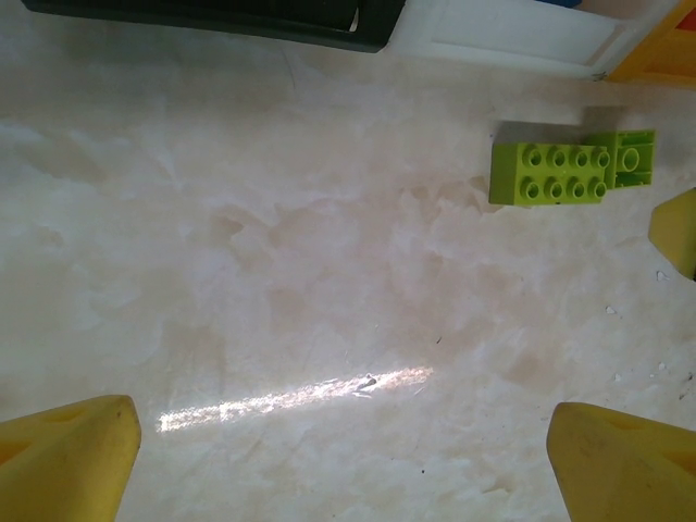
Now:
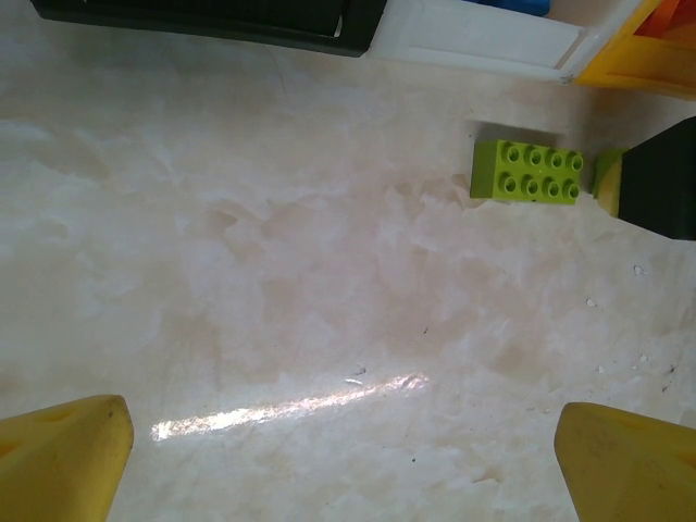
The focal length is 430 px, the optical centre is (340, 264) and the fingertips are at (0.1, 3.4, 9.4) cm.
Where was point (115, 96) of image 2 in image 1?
[112, 94]
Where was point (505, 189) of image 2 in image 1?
[527, 195]
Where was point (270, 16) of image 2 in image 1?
[281, 9]
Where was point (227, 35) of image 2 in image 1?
[234, 29]
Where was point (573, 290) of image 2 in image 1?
[593, 297]
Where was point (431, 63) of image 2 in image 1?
[453, 60]
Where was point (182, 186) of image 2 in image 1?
[184, 191]
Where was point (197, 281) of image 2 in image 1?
[201, 291]
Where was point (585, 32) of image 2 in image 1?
[622, 25]
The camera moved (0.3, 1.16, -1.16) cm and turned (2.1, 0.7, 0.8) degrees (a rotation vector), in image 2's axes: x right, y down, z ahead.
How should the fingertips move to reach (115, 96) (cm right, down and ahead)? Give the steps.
Same point in image 1: (112, 94)
Lens distortion: small
With the camera's turn undone = (112, 94) rotated by (-2.1, -0.7, -0.8) degrees = (106, 114)
Shift in y = 114 - 96 = 18 px
Pixels from centre = 114 - 264 = -150 px
Depth = (focal length · move down - pixels from centre · move ahead) / shift = (430 · 1.16 - (-150) · (-1.16)) / 18 = (498.8 - 174) / 18 = 324.8 / 18 = 18.0 cm
Right of the camera ≈ -9.5 cm
Down from the camera ≈ -7.2 cm
Offset = (right, down, depth) - fingertips = (-9.5, -7.2, 18.0) - (0.1, 3.4, 9.4) = (-9.6, -10.6, 8.6) cm
If I closed now, would that point be between the fingertips? no
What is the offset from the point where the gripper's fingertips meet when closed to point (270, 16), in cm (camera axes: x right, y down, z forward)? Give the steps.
Same point in image 1: (281, 9)
Lens distortion: small
With the camera's turn undone = (281, 9) rotated by (-2.1, -0.7, -0.8) degrees = (274, 30)
Shift in y = 30 - 16 = 14 px
Pixels from centre = 30 - 264 = -234 px
Depth = (focal length · move down - pixels from centre · move ahead) / shift = (430 · 1.16 - (-234) · (-1.16)) / 14 = (498.8 - 271.44) / 14 = 227.36 / 14 = 16.2 cm
Right of the camera = (x - centre x) · depth / focal length = (270 - 340) · 16.2 / 430 = -2.6 cm
Down from the camera = (y - centre y) · depth / focal length = (16 - 264) · 16.2 / 430 = -9.3 cm
Offset = (right, down, depth) - fingertips = (-2.6, -9.3, 16.2) - (0.1, 3.4, 9.4) = (-2.7, -12.7, 6.8) cm
If I closed now, would that point be between the fingertips? no
